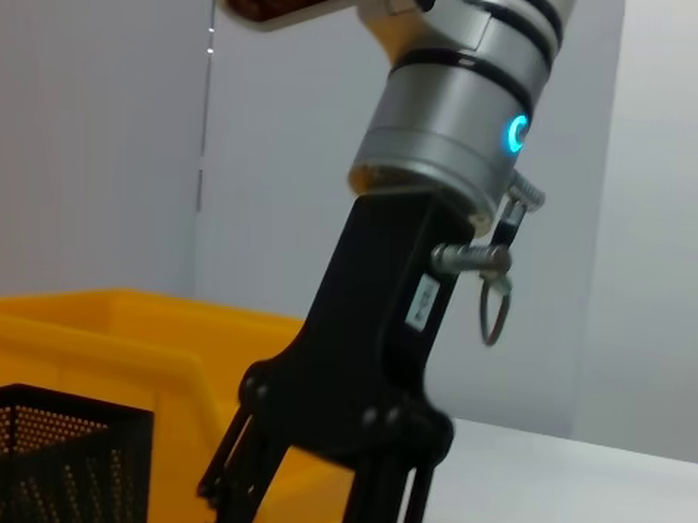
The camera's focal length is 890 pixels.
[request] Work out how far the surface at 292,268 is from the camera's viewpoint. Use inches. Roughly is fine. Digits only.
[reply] 35
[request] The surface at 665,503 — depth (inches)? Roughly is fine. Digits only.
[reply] 24
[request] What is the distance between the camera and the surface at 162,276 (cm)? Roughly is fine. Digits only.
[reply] 86
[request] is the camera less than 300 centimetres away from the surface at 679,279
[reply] yep
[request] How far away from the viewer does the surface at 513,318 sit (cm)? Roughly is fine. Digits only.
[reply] 83
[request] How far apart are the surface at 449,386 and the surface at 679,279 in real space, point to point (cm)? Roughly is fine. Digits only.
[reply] 162
